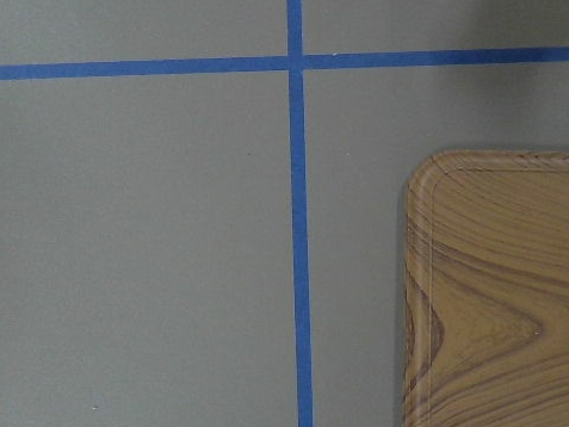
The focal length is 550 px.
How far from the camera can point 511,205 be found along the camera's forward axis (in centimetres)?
35.7

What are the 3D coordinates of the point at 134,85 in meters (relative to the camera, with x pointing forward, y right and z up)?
(0.378, -0.103, 0.088)

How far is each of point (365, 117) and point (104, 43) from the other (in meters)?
0.186

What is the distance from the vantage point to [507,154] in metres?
0.360

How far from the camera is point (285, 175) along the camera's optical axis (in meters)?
0.375

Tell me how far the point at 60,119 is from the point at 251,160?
5.30 inches

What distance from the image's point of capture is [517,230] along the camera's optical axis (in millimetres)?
357

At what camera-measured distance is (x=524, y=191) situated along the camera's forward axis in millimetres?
357

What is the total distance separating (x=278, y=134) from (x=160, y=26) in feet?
0.359

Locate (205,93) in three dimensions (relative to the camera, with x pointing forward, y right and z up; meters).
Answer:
(0.377, -0.054, 0.082)

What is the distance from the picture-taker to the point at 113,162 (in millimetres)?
379

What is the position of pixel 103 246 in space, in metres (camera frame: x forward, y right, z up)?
(0.379, -0.124, -0.022)

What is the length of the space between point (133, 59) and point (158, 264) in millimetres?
142

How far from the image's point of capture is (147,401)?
37.9cm

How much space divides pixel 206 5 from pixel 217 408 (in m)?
0.274

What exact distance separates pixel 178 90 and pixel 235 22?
0.199ft

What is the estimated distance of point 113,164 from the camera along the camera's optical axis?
37.9 centimetres

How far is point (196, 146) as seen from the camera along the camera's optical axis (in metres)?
0.377

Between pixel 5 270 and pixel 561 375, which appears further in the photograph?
pixel 5 270
